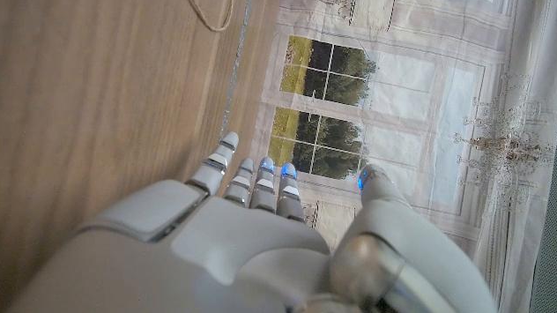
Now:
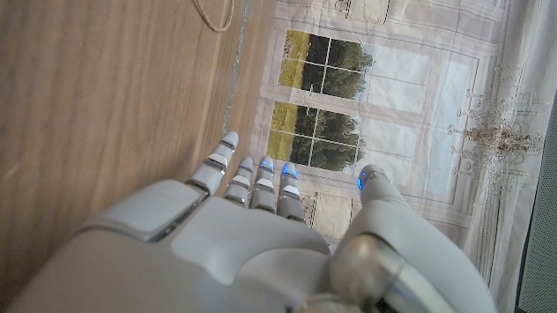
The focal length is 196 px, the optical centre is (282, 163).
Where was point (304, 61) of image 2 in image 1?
[306, 67]
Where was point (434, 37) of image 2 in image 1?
[439, 44]
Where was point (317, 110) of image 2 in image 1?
[319, 117]
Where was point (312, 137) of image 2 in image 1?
[314, 144]
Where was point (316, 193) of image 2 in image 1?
[318, 202]
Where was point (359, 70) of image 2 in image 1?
[362, 77]
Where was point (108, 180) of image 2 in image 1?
[77, 190]
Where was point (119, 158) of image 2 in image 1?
[92, 165]
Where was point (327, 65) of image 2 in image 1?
[330, 71]
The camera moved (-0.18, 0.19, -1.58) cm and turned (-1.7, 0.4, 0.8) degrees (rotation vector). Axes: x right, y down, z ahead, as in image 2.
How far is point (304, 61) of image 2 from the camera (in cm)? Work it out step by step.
Same point in image 1: (306, 67)
Lens distortion: small, but non-square pixels can throw off triangulation
Depth by eye ≈ 55.6 cm
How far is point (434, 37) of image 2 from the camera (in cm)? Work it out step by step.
Same point in image 1: (439, 44)
Lens distortion: small, but non-square pixels can throw off triangulation
Depth by eye ≈ 55.2 cm
